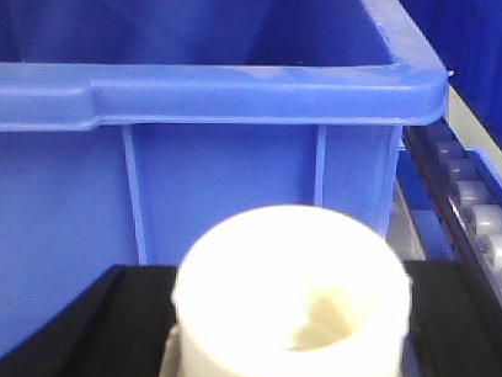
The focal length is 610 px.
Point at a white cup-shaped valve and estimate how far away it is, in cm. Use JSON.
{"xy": [290, 296], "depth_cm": 9.2}
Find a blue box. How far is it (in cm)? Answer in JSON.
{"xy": [64, 80], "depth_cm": 18.9}
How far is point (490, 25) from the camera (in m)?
0.522
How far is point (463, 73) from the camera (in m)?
0.593
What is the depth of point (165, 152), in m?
0.216
